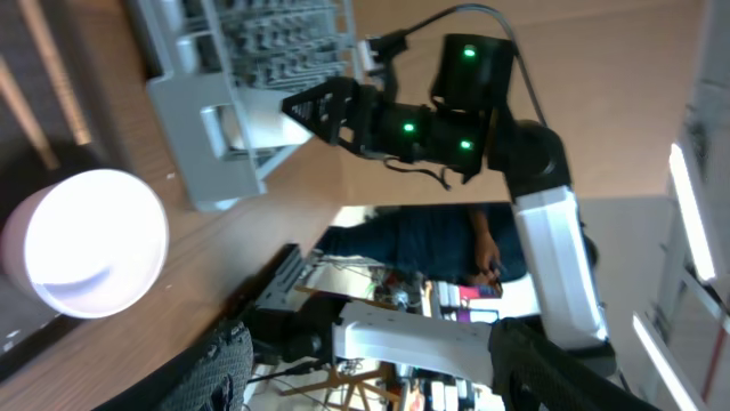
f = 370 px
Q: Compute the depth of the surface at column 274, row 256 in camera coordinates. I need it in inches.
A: 25.9 in
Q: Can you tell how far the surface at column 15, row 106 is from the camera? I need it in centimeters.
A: 28.2 cm
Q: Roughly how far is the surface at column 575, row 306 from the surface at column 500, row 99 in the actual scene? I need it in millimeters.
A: 229 mm
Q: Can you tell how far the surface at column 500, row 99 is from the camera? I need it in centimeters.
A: 34.1 cm
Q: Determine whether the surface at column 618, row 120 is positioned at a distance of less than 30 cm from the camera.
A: no
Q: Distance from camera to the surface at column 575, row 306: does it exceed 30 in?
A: no
